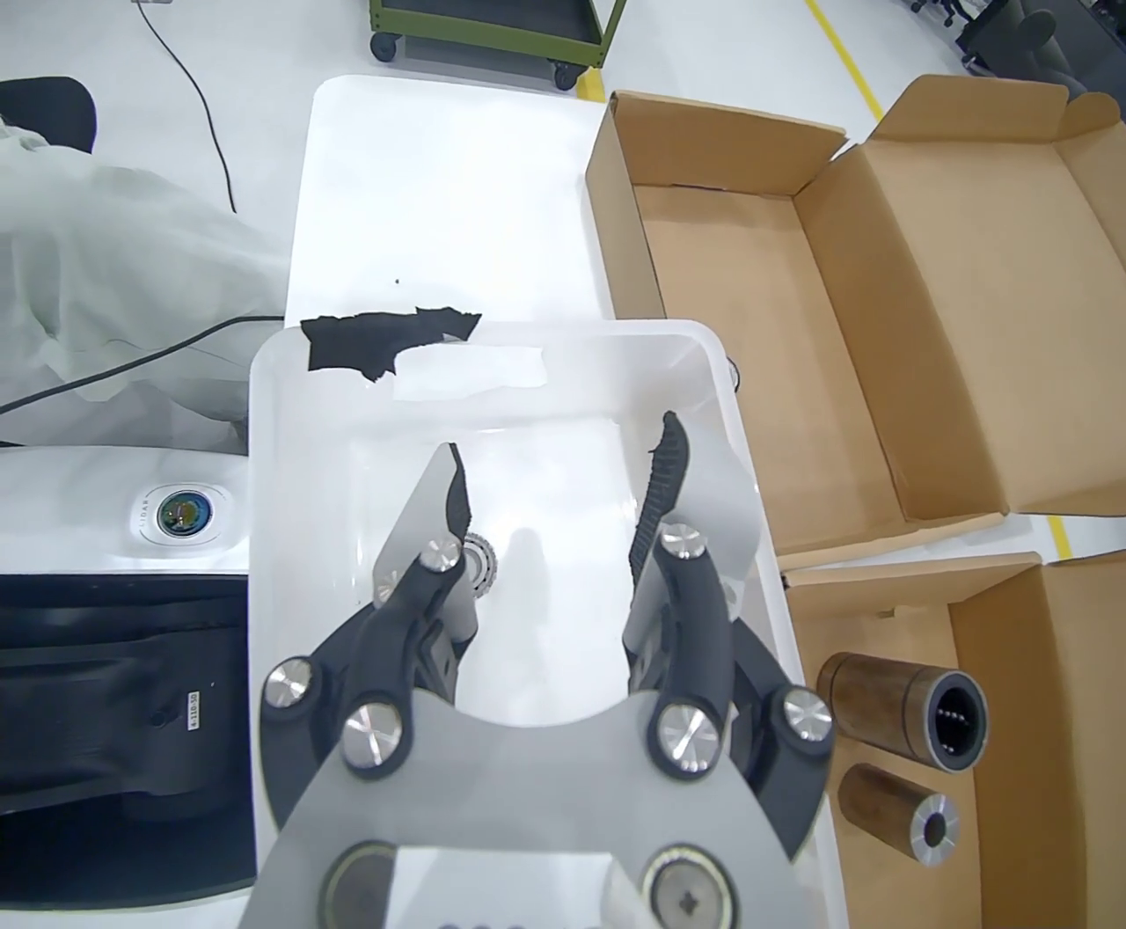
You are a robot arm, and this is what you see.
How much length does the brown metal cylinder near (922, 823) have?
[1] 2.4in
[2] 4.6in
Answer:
[1] 2.4in
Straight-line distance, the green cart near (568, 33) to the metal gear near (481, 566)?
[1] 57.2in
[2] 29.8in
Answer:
[1] 57.2in
